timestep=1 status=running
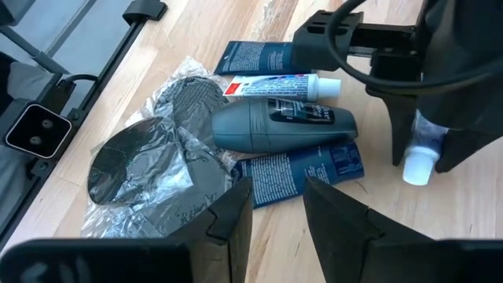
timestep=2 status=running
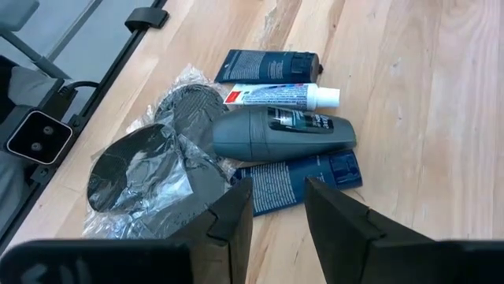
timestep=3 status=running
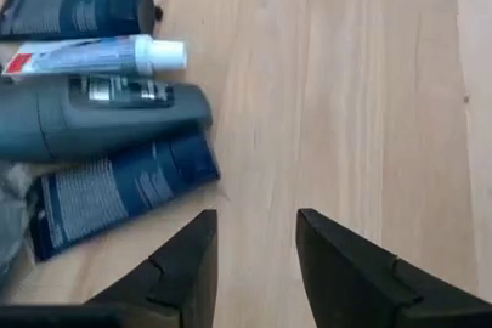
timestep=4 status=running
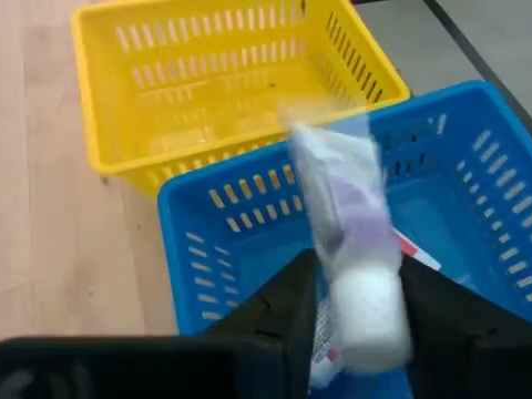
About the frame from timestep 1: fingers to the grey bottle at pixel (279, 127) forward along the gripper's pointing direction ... 80 mm.
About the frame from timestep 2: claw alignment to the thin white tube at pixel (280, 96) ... 12 mm right / 16 mm up.
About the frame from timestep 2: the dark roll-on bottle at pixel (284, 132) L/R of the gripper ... Right.
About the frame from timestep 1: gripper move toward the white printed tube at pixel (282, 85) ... 14 mm right / 25 mm up / 127 mm forward.
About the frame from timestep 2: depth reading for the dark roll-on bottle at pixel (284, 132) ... 187 mm.
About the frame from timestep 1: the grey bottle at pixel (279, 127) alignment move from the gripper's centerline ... 8 mm right / 2 mm up.
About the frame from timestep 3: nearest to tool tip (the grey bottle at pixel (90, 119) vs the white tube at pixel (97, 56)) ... The grey bottle.
